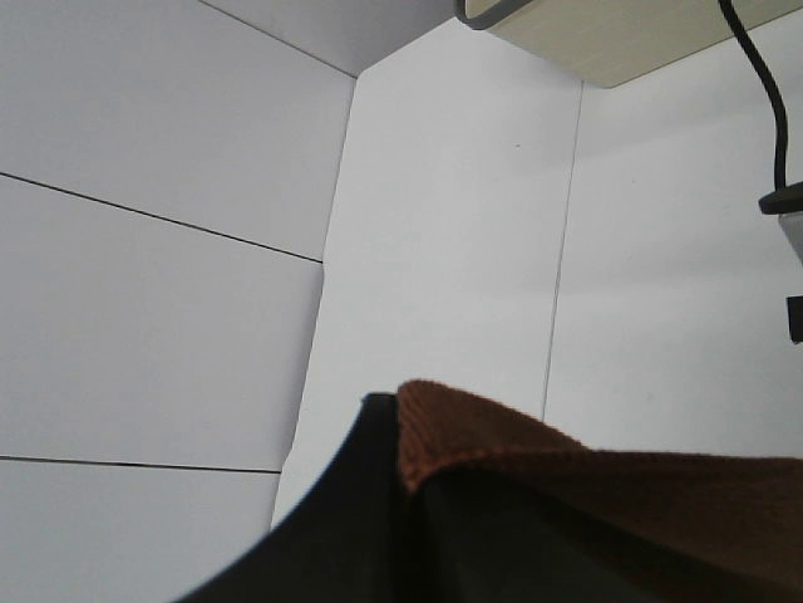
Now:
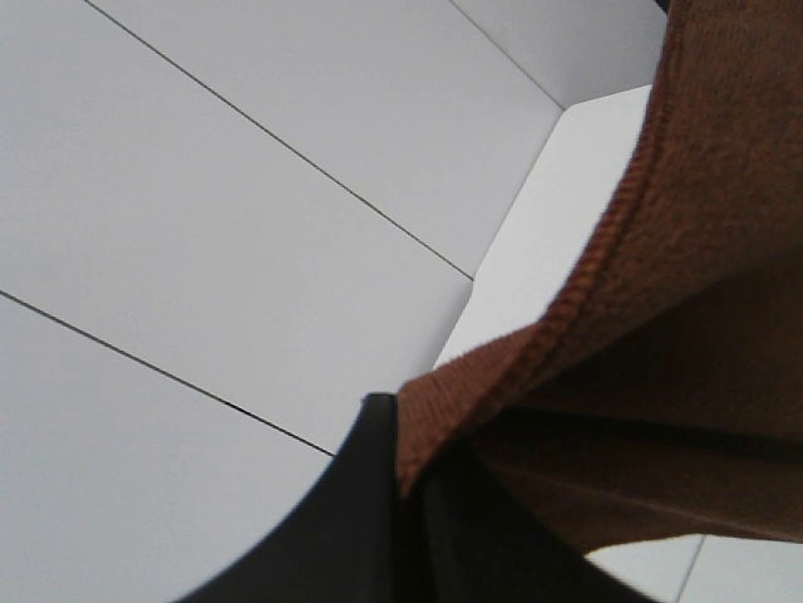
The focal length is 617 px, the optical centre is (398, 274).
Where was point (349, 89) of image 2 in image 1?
[135, 122]
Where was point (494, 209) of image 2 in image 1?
[322, 190]
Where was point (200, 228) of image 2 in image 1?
[27, 306]
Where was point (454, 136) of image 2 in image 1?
[259, 134]
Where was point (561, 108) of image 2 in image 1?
[353, 77]
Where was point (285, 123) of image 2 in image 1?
[80, 176]
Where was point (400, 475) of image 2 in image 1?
on the gripper
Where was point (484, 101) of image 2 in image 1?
[277, 92]
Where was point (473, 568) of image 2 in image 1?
on the gripper
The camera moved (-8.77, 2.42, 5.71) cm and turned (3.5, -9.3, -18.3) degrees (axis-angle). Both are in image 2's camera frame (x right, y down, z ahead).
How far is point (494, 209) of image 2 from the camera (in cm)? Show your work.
In image 1: (322, 190)
Lens distortion: small
Corrected for the turn = (322, 190) rotated by (-3.5, 9.3, 18.3) degrees = (445, 224)
Shift in x = 445 − 494 = -49 px
Pixels from centre = 445 − 398 = 47 px
Depth = (focal length × move right − pixels from centre × move ahead) / shift = (617 × (-8.77) − 47 × 5.71) / (-49) = (-5411.09 − 268.37) / (-49) = -5679.46 / (-49) = 115.9 cm
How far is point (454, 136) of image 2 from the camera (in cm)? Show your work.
In image 1: (259, 134)
Lens distortion: small
Corrected for the turn = (259, 134) rotated by (-3.5, 9.3, 18.3) degrees = (404, 155)
Shift in x = 404 − 454 = -50 px
Pixels from centre = 404 − 398 = 6 px
Depth = (focal length × move right − pixels from centre × move ahead) / shift = (617 × (-8.77) − 6 × 5.71) / (-50) = (-5411.09 − 34.26) / (-50) = -5445.35 / (-50) = 108.9 cm
